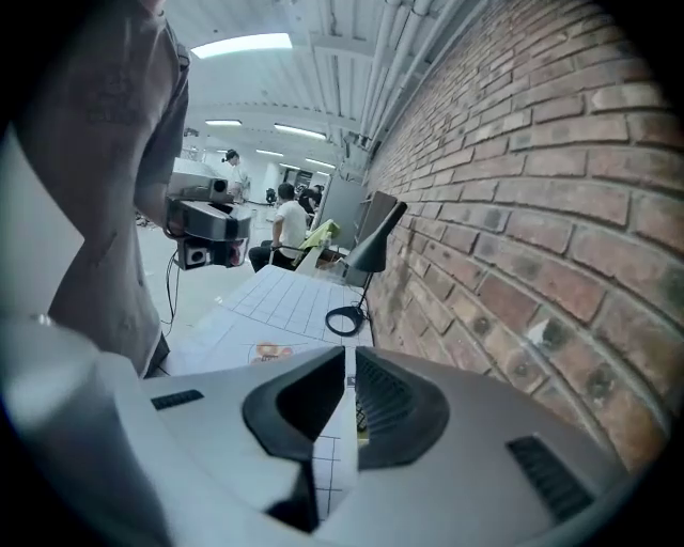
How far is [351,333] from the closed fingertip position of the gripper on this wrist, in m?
0.552

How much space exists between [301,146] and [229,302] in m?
4.289

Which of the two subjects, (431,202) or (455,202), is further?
(431,202)

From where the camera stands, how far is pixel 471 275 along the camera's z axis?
0.270m

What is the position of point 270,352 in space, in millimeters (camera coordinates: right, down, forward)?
(-229, 259, 441)

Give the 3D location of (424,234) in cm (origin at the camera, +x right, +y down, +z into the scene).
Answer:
(26.0, -11.0, 49.1)

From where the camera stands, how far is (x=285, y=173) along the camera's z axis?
3655 mm

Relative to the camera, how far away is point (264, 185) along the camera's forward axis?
3.674m

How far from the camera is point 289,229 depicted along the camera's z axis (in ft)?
4.941

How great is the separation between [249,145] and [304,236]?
3.783 meters

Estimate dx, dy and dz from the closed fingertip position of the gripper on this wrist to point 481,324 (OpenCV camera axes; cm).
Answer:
(23.7, 4.2, 11.1)

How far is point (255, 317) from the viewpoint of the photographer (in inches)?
21.44

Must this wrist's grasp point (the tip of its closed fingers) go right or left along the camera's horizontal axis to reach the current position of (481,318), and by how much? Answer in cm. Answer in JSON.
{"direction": "right", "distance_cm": 23.9}

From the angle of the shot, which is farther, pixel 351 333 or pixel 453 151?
pixel 351 333

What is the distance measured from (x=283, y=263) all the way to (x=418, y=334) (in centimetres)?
155.3

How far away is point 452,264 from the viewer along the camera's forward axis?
1.092 feet

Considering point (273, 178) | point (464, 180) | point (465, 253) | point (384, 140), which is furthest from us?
point (273, 178)

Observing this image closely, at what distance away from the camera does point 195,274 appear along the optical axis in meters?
1.734

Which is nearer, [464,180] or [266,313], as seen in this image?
[464,180]

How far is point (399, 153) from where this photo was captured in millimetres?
1089

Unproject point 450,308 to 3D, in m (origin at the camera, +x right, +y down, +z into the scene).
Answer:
(0.222, 0.085, 0.302)

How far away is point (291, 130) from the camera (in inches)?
122.81

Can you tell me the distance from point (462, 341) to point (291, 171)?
457.1 centimetres

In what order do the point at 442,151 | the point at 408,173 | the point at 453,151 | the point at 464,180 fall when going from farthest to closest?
1. the point at 408,173
2. the point at 442,151
3. the point at 453,151
4. the point at 464,180

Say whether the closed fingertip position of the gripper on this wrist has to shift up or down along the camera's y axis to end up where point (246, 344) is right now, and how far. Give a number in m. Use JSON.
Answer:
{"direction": "down", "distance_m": 0.185}

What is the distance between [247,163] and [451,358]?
16.646 ft

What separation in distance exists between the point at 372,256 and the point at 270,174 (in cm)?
436.6
